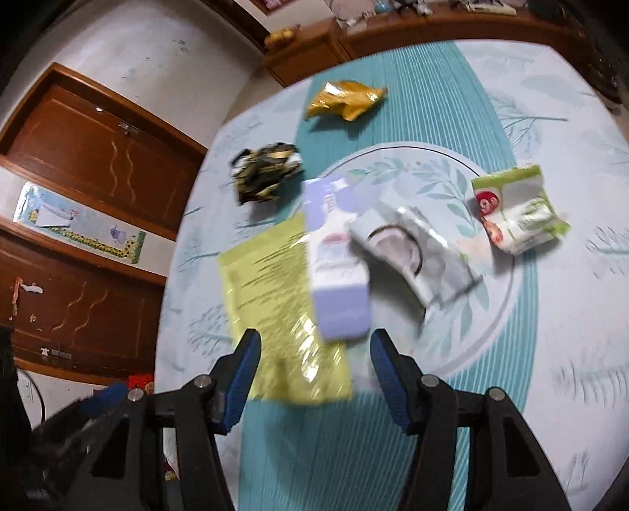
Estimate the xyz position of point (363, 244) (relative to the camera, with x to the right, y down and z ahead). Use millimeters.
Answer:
(28, -7, 139)

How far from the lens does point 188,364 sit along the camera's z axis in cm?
26.0

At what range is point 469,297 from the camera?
5.01 inches

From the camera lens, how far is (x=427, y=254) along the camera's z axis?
13.1cm

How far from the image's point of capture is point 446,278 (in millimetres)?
129

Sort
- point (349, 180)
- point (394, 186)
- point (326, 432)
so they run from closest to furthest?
point (326, 432) < point (394, 186) < point (349, 180)

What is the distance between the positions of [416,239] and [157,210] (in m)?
2.118

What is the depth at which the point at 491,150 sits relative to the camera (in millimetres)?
140

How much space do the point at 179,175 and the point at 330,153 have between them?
6.985 ft

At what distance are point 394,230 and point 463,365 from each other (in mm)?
95

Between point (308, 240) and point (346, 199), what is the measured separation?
0.129 feet

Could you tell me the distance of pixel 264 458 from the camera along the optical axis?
0.162m

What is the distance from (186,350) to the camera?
0.270 m

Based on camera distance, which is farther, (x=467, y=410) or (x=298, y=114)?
(x=298, y=114)

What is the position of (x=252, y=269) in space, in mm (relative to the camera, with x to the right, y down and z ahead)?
(-54, 12, 208)

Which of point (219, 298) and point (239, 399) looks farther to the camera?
point (219, 298)

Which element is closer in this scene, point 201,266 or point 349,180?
point 349,180

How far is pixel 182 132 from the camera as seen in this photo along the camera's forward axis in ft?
5.525

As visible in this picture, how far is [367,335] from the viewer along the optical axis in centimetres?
15.6

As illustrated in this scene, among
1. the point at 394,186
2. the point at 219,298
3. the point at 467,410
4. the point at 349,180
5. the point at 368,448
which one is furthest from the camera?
the point at 219,298

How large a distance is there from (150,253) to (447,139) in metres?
1.903

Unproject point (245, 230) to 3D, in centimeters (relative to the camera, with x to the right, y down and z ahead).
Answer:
(-7.8, -2.9, 26.6)

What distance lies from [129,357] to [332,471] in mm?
2047
